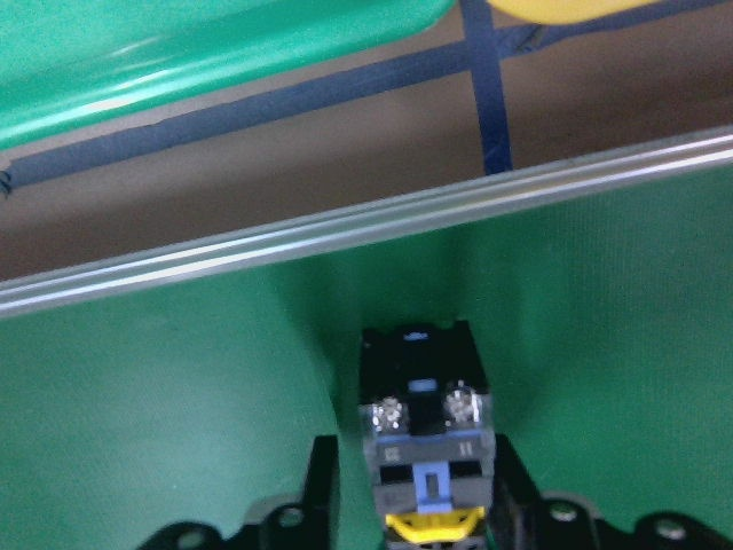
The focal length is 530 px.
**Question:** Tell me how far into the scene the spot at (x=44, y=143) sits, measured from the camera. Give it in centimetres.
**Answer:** Approx. 19.1 centimetres.

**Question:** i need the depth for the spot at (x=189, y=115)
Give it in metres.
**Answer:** Approx. 0.188 metres.

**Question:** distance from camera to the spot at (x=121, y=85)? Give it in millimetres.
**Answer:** Approx. 161 millimetres.

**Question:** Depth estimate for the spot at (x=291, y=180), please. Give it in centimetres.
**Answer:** Approx. 19.8 centimetres.

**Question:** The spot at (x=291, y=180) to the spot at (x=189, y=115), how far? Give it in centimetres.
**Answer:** Approx. 4.2 centimetres.

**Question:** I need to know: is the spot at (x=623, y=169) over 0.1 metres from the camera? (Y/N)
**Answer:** Y.

